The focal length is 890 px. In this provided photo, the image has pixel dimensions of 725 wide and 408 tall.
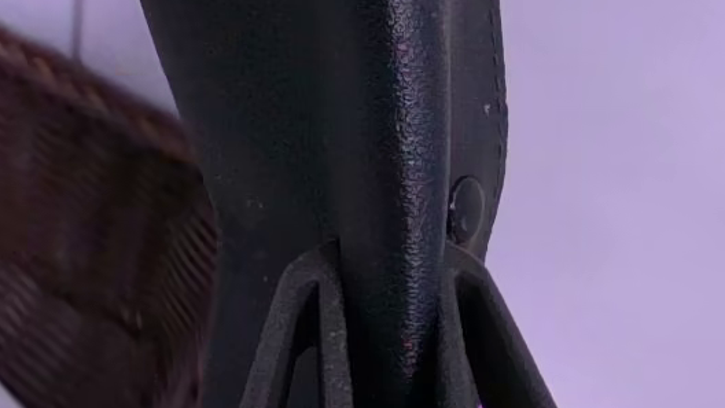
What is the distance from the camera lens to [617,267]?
285mm

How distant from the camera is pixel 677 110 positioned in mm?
248

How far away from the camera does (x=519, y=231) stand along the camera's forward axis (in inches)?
11.53

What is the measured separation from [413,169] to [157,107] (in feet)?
0.77

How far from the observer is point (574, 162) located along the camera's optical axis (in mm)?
270

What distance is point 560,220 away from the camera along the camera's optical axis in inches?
11.19

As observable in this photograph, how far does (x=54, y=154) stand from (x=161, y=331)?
0.267 ft

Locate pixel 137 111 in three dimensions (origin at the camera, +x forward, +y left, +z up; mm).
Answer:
(317, 80, 32)

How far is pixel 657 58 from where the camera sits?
24.2cm

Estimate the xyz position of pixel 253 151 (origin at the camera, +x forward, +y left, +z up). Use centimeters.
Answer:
(12.7, 1.6, 0.7)

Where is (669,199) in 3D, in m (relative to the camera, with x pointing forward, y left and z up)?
(0.264, -0.087, 0.000)

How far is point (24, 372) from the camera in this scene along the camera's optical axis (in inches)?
13.36

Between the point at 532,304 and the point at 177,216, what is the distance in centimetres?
13.1

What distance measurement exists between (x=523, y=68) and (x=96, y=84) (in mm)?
151

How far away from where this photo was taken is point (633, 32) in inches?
9.48

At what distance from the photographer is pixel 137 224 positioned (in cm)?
33.9
